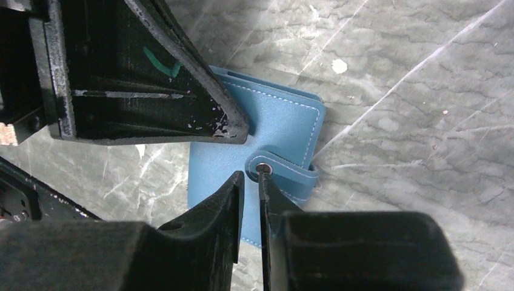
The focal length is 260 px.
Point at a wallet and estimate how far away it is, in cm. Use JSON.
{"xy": [284, 110], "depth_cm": 13.7}
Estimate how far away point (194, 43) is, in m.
0.159
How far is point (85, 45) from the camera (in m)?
0.101
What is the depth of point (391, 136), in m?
0.139
